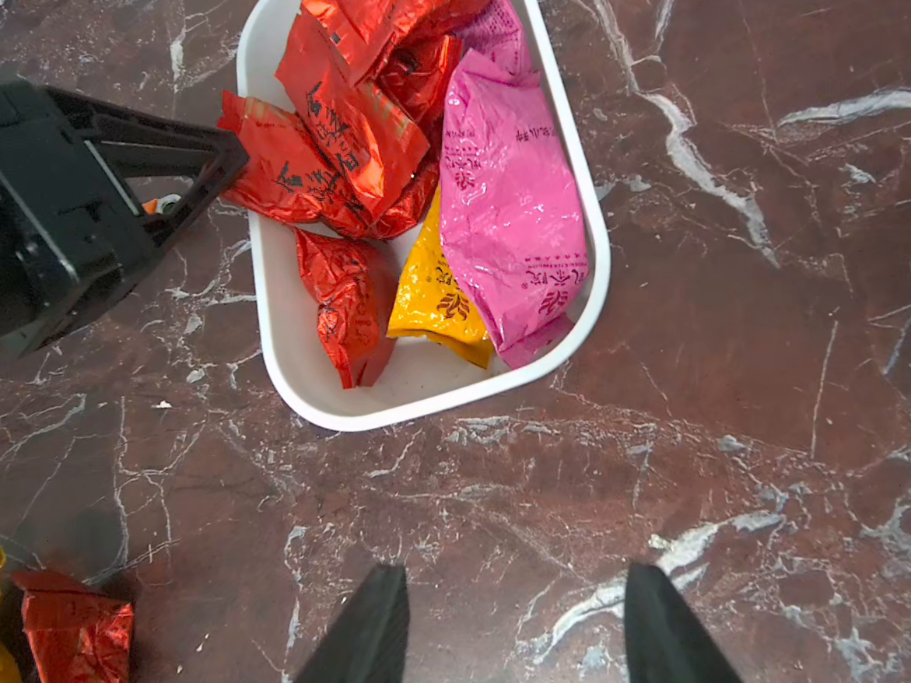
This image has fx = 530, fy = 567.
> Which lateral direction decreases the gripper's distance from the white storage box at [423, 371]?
Left
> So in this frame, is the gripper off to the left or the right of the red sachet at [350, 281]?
Right
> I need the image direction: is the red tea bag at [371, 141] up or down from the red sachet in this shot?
Up
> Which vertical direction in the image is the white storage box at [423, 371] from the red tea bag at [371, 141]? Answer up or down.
Down
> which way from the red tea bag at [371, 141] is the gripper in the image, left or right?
Right
